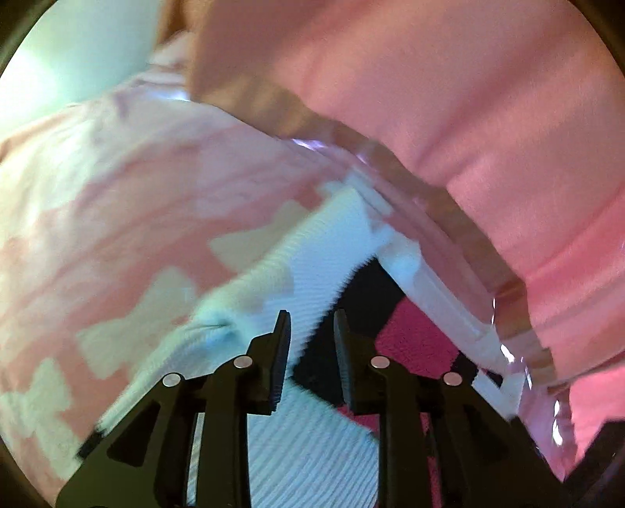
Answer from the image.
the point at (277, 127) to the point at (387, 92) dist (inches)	6.0
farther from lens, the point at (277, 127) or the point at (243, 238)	point at (277, 127)
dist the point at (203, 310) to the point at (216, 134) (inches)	8.7
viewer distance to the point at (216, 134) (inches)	10.2
